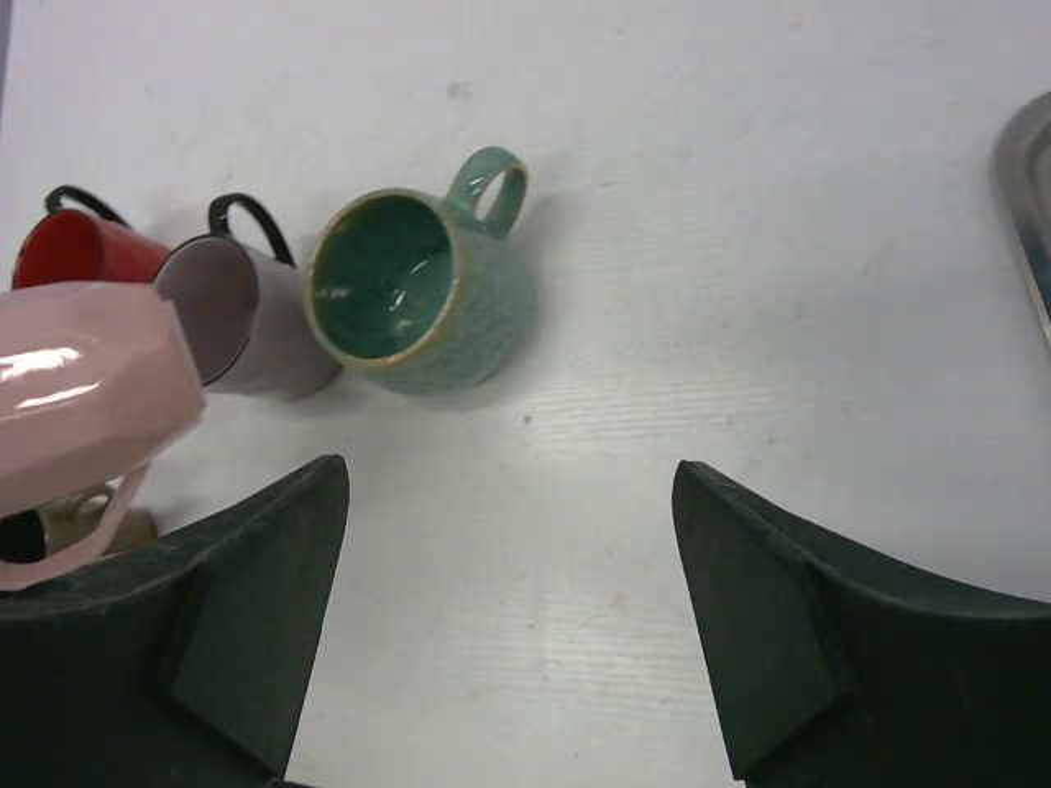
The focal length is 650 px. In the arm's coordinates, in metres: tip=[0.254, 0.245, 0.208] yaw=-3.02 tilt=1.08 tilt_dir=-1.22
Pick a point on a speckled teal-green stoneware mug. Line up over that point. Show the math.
Speckled teal-green stoneware mug: pixel (419, 297)
Where the gripper would land: (667, 487)
Offset right in the image ≈ -0.146 m
Offset up in the image ≈ 0.118 m
Image right, in the arm's axes = (cos(yaw), sin(yaw)) = (cos(-3.02), sin(-3.02)) = (-0.993, -0.121)
Image up, in the arm's axes = (-sin(yaw), cos(yaw)) = (0.121, -0.993)
Move = offset right * image right + offset up * image up = -0.146 * (-0.993, -0.121) + 0.118 * (0.121, -0.993) = (0.159, -0.100) m
New position = tip + move = (0.254, 0.245) + (0.159, -0.100) = (0.413, 0.145) m
Length of the move = sqrt(0.159^2 + (-0.100)^2) = 0.188 m
Lined up to begin with (within 0.02 m)? 0.188 >= 0.02, so no
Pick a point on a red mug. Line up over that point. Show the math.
Red mug: pixel (79, 256)
Where the gripper would land: (667, 487)
Offset right in the image ≈ -0.394 m
Offset up in the image ≈ 0.162 m
Image right, in the arm's axes = (cos(yaw), sin(yaw)) = (cos(-3.02), sin(-3.02)) = (-0.993, -0.121)
Image up, in the arm's axes = (-sin(yaw), cos(yaw)) = (0.121, -0.993)
Move = offset right * image right + offset up * image up = -0.394 * (-0.993, -0.121) + 0.162 * (0.121, -0.993) = (0.411, -0.113) m
New position = tip + move = (0.254, 0.245) + (0.411, -0.113) = (0.665, 0.132) m
Length of the move = sqrt(0.411^2 + (-0.113)^2) = 0.426 m
Lined up to begin with (within 0.02 m)? 0.426 >= 0.02, so no
